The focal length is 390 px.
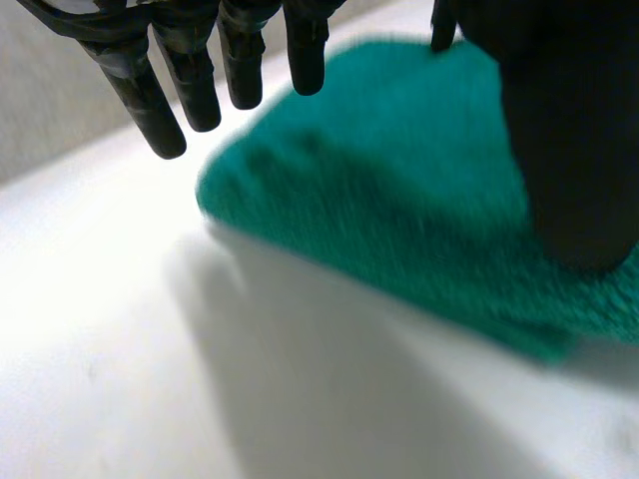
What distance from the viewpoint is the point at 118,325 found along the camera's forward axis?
0.628 ft

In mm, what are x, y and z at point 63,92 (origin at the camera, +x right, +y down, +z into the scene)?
(-359, -211, 542)

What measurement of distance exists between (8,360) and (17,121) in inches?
18.71

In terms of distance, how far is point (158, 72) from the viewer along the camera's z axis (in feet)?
1.947

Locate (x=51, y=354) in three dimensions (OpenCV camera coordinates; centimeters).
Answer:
(-13.1, 5.5, 18.9)

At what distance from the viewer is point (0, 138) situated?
52.6 cm

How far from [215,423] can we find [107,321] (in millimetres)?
97

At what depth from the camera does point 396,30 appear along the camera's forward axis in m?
0.559

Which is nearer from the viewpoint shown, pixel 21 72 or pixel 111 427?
pixel 111 427

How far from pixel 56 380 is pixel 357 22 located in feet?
2.323

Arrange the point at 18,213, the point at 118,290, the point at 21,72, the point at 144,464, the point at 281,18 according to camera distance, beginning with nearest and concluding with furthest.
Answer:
1. the point at 144,464
2. the point at 118,290
3. the point at 18,213
4. the point at 21,72
5. the point at 281,18

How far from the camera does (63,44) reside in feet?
1.721

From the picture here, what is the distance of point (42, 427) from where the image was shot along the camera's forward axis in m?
0.153

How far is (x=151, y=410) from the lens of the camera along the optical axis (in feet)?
0.475

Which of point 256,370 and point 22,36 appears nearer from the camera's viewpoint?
point 256,370

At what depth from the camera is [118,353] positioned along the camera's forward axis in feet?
0.574

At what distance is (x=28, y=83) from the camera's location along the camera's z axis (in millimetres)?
520

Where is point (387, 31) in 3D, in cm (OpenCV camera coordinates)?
(9.8, -30.9, 56.9)

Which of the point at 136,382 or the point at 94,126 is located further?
the point at 94,126

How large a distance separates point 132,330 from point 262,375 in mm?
78

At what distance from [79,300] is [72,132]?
454 mm

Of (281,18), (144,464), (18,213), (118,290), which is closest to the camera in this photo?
(144,464)

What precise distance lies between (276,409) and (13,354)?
0.510ft
